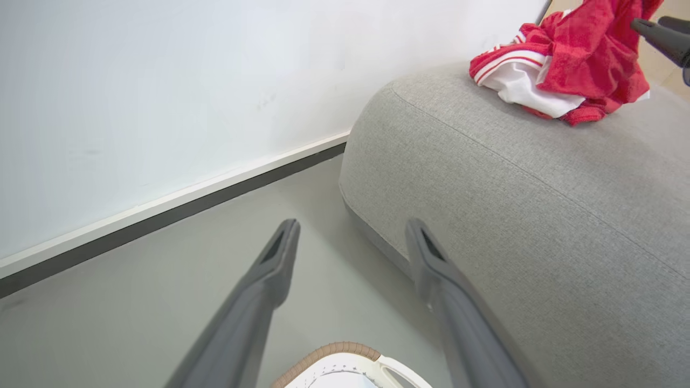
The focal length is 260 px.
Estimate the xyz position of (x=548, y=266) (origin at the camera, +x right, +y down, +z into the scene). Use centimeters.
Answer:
(22.6, 6.8, 28.6)

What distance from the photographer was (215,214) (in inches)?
22.49

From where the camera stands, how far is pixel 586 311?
0.27 metres

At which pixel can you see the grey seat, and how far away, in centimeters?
[539,215], 28.5 centimeters

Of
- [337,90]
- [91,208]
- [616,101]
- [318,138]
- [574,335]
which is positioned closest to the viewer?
[574,335]

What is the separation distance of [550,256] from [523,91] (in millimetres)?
200

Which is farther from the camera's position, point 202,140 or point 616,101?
point 202,140

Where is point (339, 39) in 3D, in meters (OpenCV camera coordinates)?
(-0.012, -0.347, 0.542)

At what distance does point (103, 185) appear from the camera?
15.92 inches

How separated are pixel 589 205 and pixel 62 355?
0.71 meters

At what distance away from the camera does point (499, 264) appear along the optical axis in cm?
32.3

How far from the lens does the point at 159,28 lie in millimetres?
333

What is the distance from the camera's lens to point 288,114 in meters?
0.58

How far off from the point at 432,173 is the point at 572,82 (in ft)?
0.65

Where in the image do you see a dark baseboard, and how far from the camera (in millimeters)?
(165, 219), 519 millimeters

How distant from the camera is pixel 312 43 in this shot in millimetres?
506

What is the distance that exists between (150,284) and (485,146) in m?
0.57

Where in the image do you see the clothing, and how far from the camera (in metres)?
(571, 59), 0.292 metres

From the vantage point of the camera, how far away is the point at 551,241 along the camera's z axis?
0.919 feet

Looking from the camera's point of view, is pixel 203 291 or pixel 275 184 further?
pixel 275 184
